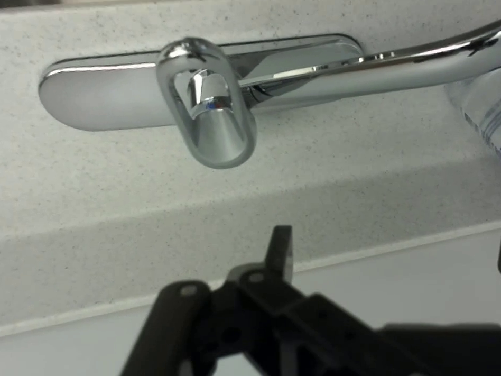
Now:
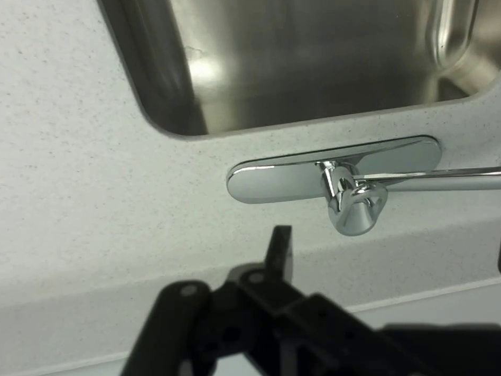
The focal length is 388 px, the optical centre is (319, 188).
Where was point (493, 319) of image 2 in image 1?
[431, 287]
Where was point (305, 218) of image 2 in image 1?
[184, 157]
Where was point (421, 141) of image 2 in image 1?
[335, 42]
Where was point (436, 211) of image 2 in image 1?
[366, 152]
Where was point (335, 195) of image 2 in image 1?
[198, 110]
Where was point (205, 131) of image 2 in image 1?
out of view
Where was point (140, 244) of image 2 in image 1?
out of view
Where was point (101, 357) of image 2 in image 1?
out of view
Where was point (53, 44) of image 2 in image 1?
out of view
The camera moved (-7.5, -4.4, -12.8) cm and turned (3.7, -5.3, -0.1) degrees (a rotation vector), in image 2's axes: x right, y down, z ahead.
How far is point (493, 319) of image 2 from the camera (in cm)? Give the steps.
Same point in image 1: (431, 287)
Lens distortion: small
Without the rotation = (431, 287) rotated by (-3.7, 5.3, 0.1) degrees = (473, 318)
Shift in x = 473 - 493 = -20 px
Pixels from centre = 473 - 319 = 154 px
Depth = (focal length · move right - pixels from centre · move ahead) / shift = (388 · (-7.5) - 154 · (-12.8)) / (-20) = (-2910 - (-1971.2)) / (-20) = -938.8 / (-20) = 46.9 cm
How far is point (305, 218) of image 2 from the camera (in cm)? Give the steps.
Same point in image 1: (184, 157)
Lens distortion: small
Without the rotation = (184, 157) rotated by (-3.7, 5.3, 0.1) degrees = (223, 182)
Shift in x = 223 - 305 = -82 px
Pixels from centre = 223 - 319 = -96 px
Depth = (focal length · move right - pixels from centre · move ahead) / shift = (388 · (-7.5) - (-96) · (-12.8)) / (-82) = (-2910 - 1228.8) / (-82) = -4138.8 / (-82) = 50.5 cm
